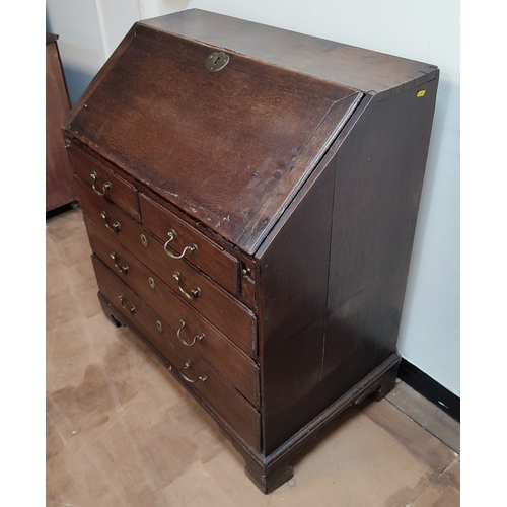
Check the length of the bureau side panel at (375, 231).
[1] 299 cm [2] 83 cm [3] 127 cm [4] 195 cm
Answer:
[2]
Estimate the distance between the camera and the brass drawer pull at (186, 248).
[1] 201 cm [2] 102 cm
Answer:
[1]
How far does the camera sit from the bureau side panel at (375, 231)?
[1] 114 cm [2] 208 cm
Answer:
[2]
